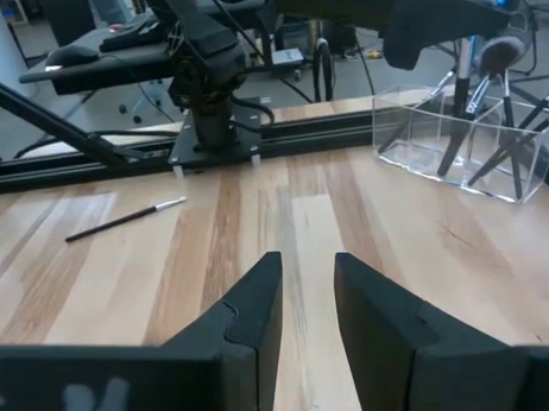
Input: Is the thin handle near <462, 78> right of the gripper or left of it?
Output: Right, no doubt.
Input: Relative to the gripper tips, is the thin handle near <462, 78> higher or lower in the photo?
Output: In the photo, the thin handle near <462, 78> appears higher than the gripper tips.
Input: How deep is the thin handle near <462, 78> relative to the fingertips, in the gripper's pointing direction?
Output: 0.325 meters.
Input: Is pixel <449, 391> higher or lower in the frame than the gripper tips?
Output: Pixel <449, 391> is lower in the frame.
